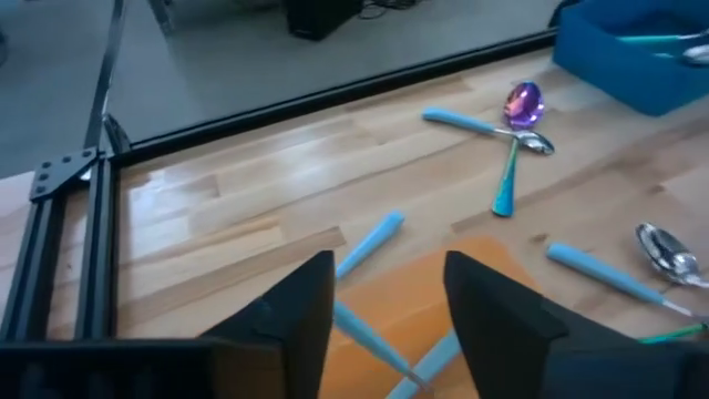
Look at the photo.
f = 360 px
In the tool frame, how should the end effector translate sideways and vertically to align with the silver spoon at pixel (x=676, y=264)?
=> The alignment correction needed for the silver spoon at pixel (x=676, y=264) in the tool frame is 10 inches right and 4 inches down.
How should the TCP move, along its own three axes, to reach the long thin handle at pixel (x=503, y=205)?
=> Using the gripper's own axes, the move from the fingertips to the long thin handle at pixel (x=503, y=205) is 5 inches right, 3 inches down and 9 inches forward.
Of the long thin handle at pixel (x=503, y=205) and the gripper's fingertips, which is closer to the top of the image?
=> The long thin handle at pixel (x=503, y=205) is nearer the top of the image than the gripper's fingertips.
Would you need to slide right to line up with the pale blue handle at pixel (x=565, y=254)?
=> Yep.
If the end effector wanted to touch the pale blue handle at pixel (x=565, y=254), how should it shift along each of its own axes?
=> Go 7 inches right, 4 inches down and 7 inches forward.
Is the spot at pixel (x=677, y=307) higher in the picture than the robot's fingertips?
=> Nope.
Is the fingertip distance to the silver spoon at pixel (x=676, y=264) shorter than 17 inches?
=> Yep.
